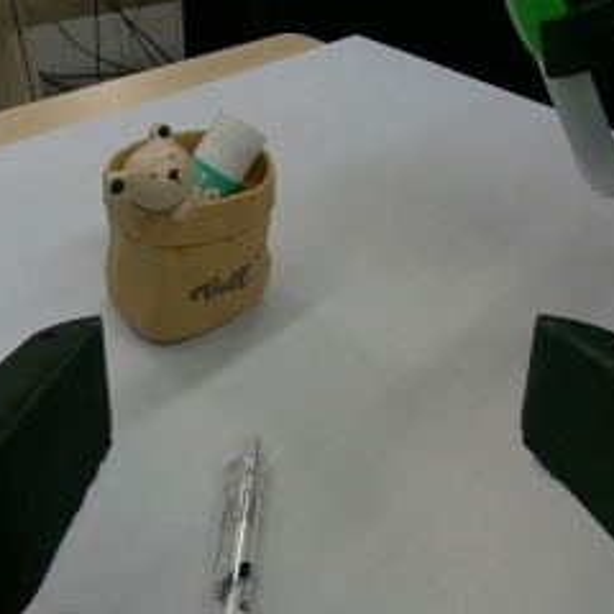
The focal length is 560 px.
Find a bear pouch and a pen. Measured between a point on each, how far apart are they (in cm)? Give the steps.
Bear pouch: at (185, 267), depth ≈ 24.6 cm
Pen: at (234, 579), depth ≈ 19.1 cm
Offset in the image plane ≈ 11.4 cm
Depth offset = 24.6 - 19.1 = 5.5 cm
Total distance = √(offset in the image plane² + depth offset²) = √(11.4² + 5.5²) = 12.7 cm
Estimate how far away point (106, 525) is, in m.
0.208
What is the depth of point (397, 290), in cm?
31.8
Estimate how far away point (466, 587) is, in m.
0.202
